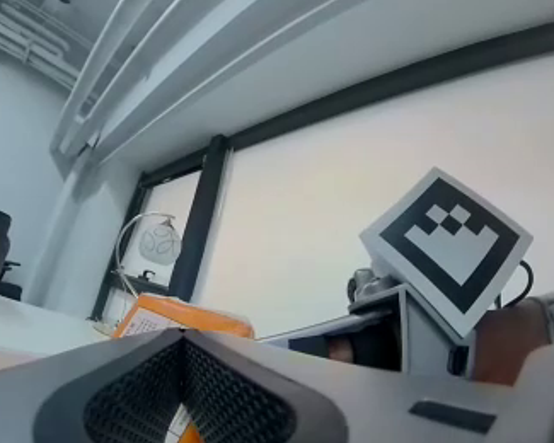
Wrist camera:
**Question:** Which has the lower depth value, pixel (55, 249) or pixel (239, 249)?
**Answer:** Pixel (239, 249)

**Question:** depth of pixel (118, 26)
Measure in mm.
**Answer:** 864 mm

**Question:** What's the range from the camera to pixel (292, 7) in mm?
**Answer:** 888 mm

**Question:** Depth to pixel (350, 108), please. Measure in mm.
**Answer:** 1021 mm

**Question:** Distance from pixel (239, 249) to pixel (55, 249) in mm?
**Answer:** 1978 mm

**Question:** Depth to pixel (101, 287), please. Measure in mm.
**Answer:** 1564 mm

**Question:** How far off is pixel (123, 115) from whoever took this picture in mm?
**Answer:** 1593 mm

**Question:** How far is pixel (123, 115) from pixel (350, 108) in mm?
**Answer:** 1576 mm

